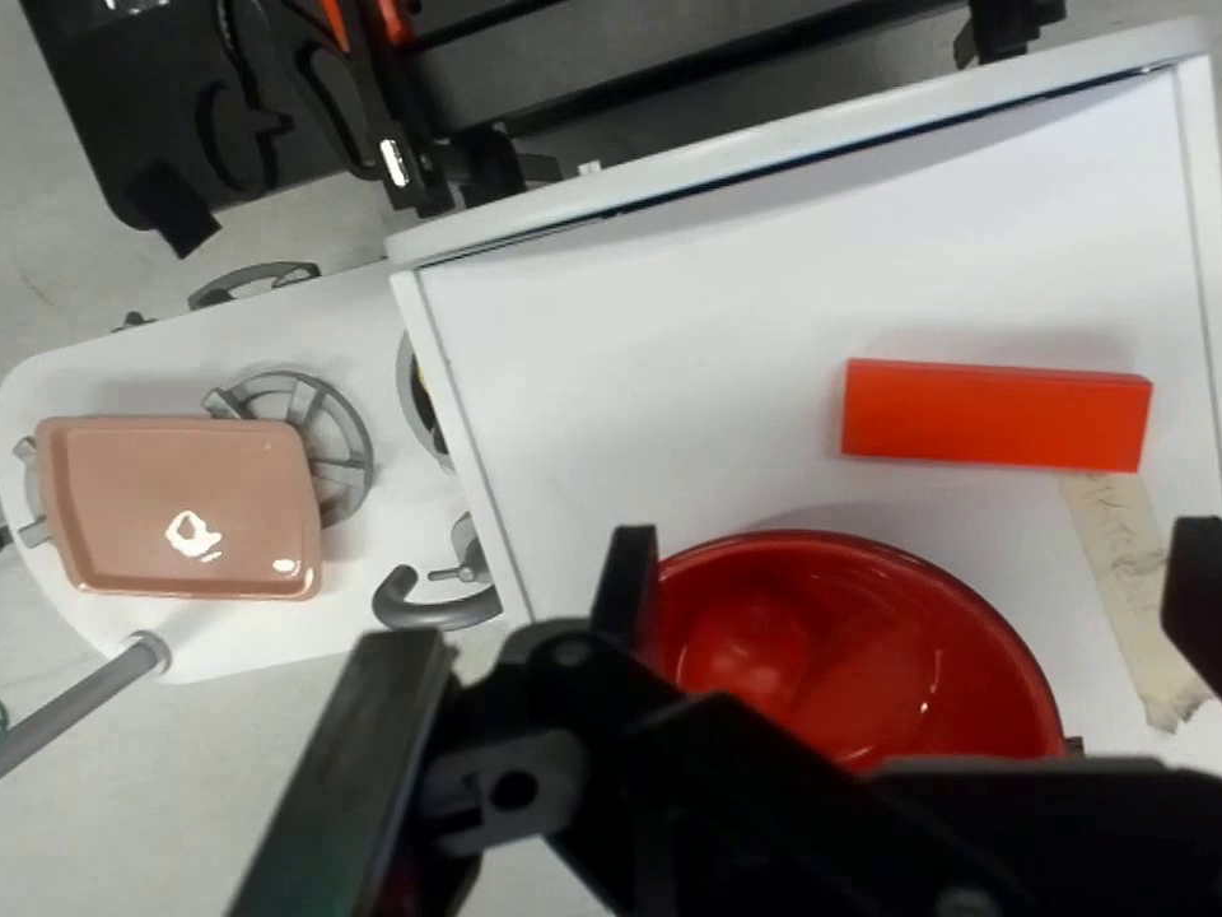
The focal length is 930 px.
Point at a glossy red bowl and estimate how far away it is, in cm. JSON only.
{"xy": [955, 638], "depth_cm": 29.1}
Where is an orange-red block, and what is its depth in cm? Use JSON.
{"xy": [996, 415], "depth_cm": 29.0}
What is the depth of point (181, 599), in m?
0.763
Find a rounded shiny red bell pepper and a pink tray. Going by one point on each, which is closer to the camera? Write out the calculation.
Rounded shiny red bell pepper: at (750, 642), depth ≈ 29.8 cm
Pink tray: at (178, 508), depth ≈ 74.0 cm
Compare the depths: 29.8 < 74.0
Answer: rounded shiny red bell pepper
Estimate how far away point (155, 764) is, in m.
1.407
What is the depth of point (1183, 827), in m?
0.087
